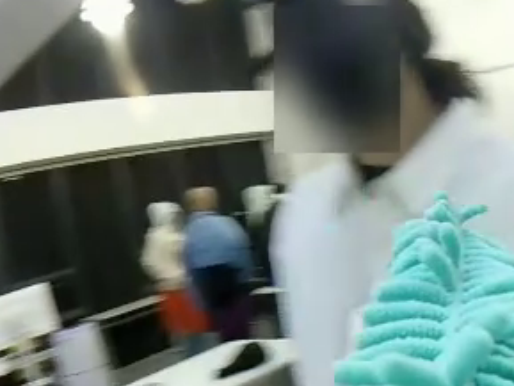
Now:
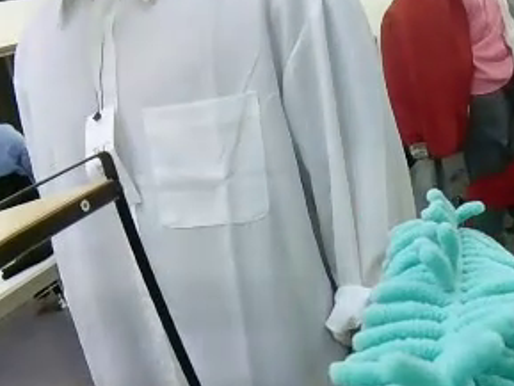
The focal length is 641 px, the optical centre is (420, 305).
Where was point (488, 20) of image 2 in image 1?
out of view
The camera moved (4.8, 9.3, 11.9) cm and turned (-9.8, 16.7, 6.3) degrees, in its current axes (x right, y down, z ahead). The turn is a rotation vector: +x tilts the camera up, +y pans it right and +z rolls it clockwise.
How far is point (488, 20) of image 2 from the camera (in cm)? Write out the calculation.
In image 1: out of view, so can't triangulate
Depth ≈ 211.7 cm
